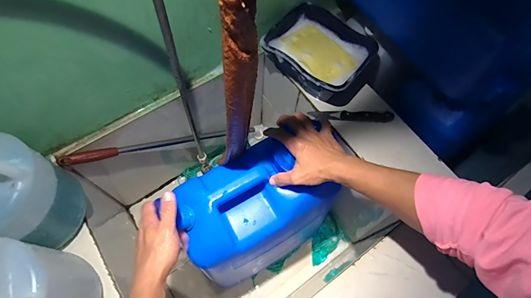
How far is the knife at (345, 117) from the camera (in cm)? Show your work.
Opposite edges: (307, 114), (394, 115)
Real size across the line of sight ≈ 18.6 cm
Size in the image = √((394 − 307)² + (115 − 114)²) = 87 px
Focal length ≈ 320 px
Depth = focal length × real size ÷ size in the image = 320 × 18.6 ÷ 87 = 68.4 cm
